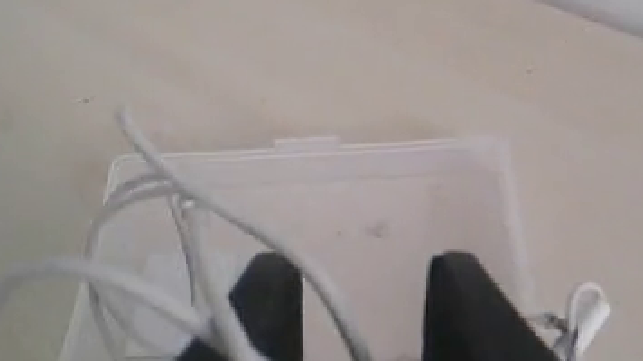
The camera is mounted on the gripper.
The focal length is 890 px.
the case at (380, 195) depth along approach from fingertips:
12 centimetres.
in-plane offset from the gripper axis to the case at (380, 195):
1 centimetre to the right and 5 centimetres down.
